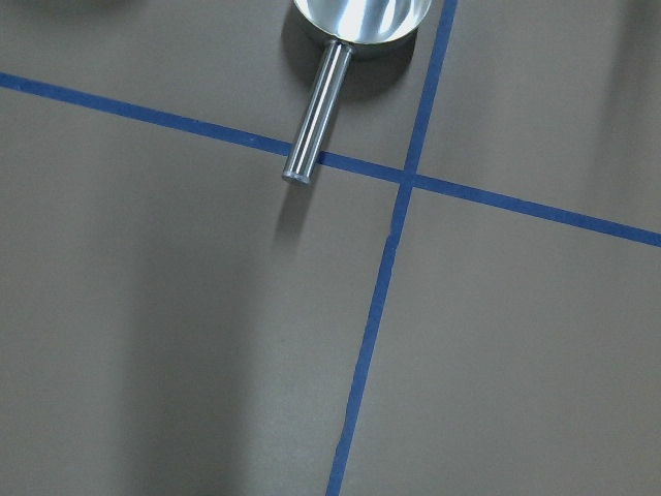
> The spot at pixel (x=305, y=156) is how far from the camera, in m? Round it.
approximately 0.30 metres
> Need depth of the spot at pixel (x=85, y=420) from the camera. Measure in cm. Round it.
approximately 34 centimetres
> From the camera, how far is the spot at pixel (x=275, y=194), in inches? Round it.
approximately 14 inches
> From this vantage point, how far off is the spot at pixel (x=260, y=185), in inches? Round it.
approximately 14 inches
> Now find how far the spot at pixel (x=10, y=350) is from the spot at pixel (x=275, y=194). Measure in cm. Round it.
approximately 22 centimetres
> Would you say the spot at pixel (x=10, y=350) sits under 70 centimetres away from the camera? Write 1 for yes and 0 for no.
1
